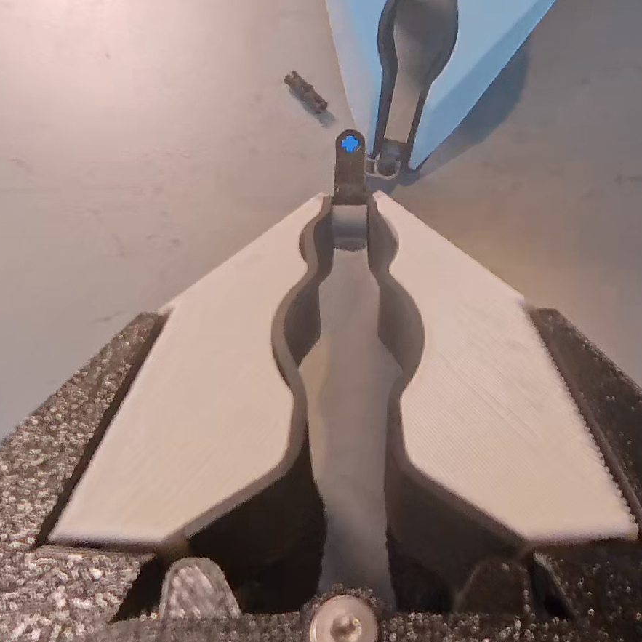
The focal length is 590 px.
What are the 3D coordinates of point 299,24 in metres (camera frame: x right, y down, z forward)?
(-0.007, -0.103, 0.192)

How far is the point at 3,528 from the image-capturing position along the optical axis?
0.070 m

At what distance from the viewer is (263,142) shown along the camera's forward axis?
0.597 ft

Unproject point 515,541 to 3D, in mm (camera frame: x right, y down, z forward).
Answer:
(22, 23, 65)

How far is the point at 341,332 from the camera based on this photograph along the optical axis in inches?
6.58

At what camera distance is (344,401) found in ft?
0.534

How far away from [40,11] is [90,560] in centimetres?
19.8

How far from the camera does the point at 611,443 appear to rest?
7.4 cm

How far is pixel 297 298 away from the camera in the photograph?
0.331ft

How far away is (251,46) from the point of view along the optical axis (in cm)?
19.1

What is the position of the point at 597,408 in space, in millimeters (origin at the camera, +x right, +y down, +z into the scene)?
(38, 11, 78)

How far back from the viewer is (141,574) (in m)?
0.065

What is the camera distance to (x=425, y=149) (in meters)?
0.165
